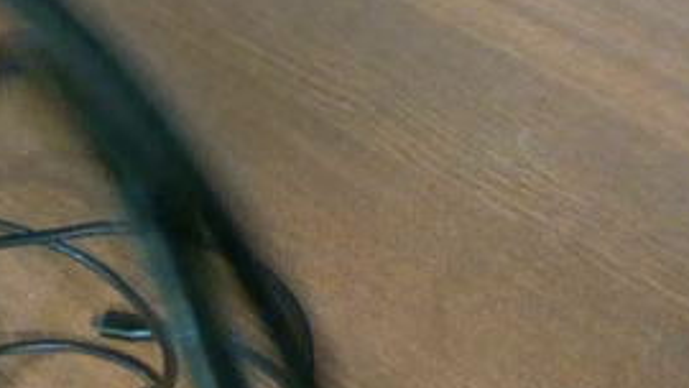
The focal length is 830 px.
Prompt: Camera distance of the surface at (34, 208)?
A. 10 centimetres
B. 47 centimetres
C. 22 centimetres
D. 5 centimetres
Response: B. 47 centimetres

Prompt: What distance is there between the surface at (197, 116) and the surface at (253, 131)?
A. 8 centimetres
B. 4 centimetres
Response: B. 4 centimetres

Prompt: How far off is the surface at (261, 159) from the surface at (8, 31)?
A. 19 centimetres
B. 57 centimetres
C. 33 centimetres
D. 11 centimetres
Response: A. 19 centimetres

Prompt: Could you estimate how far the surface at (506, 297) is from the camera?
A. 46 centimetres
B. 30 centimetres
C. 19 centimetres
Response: A. 46 centimetres

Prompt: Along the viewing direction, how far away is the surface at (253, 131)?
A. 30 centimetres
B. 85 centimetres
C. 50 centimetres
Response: C. 50 centimetres

